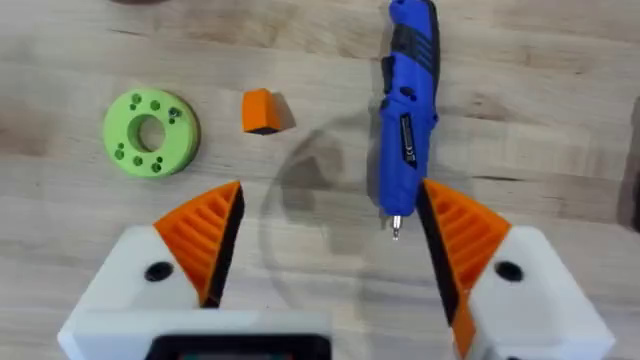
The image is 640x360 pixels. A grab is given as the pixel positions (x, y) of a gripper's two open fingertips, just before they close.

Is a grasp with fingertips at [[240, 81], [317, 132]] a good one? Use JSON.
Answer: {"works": false, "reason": "slips"}

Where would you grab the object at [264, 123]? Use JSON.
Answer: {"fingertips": [[234, 116], [282, 104]]}

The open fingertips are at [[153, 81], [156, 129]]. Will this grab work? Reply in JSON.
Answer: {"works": true}

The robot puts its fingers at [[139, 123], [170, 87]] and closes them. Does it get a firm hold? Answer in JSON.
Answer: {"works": false, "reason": "finger_hits_object"}

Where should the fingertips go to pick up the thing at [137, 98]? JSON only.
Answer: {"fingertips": [[155, 131], [157, 80]]}

